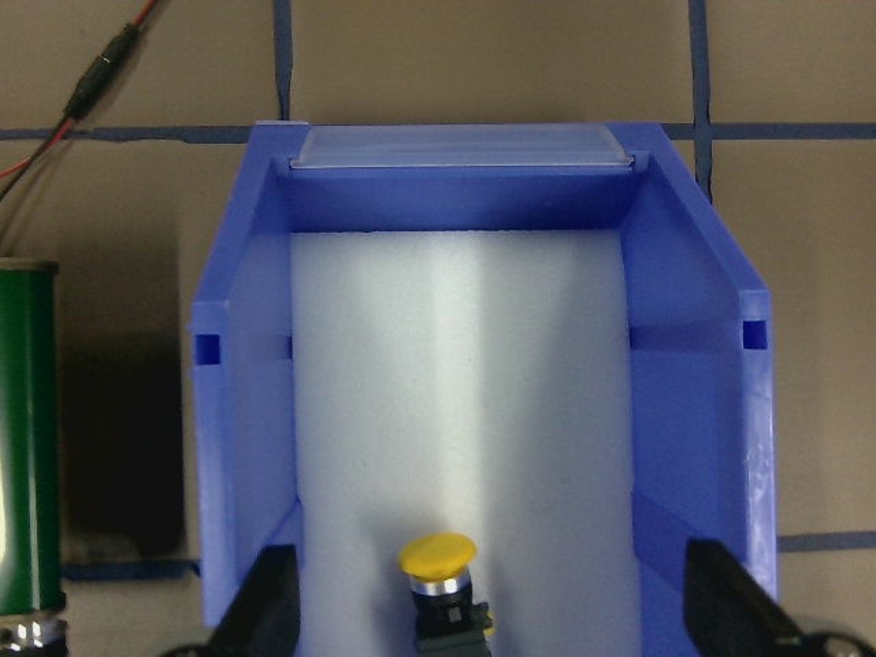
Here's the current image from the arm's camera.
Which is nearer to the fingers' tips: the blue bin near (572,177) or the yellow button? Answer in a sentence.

If you compare the blue bin and the yellow button, the one nearest the gripper jaws is the yellow button.

